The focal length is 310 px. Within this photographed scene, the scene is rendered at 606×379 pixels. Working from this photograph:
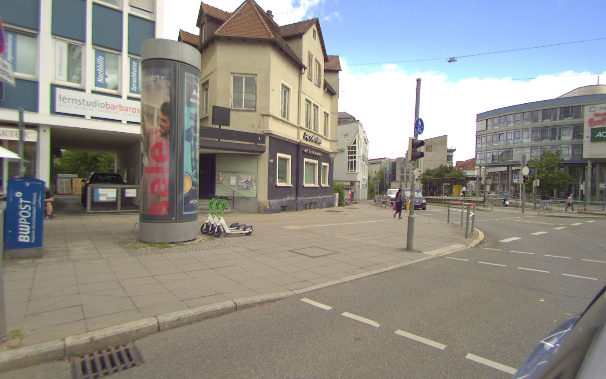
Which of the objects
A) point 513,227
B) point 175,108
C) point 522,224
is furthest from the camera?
point 522,224

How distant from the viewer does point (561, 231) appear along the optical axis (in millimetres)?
12084

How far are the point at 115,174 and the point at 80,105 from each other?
4752 millimetres

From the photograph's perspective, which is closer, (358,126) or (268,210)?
(268,210)

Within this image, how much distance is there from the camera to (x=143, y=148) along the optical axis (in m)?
7.74

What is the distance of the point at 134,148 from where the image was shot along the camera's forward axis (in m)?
9.97

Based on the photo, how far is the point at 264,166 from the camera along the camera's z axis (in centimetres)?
1648

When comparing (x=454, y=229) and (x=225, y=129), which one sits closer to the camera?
(x=454, y=229)

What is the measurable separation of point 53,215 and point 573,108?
7308 cm

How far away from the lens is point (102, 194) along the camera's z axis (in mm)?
12514

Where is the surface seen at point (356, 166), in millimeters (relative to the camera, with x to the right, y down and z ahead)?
(7345, -2421, 40323)

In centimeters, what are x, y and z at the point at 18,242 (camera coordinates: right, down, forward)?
(-499, 96, 558)

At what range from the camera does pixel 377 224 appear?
41.9 ft

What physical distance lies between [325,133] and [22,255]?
21516 mm

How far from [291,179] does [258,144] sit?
4.18 metres

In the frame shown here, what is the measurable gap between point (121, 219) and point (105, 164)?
17368mm

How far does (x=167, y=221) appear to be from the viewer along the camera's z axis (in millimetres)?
7617

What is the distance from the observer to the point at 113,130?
11.9 meters

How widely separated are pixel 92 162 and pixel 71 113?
22.3m

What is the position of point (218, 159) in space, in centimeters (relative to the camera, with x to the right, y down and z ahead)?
(-409, -132, 1598)

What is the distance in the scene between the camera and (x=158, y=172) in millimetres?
7600

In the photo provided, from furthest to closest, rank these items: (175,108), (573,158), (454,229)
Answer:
(573,158), (454,229), (175,108)

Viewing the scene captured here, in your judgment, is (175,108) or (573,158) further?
(573,158)
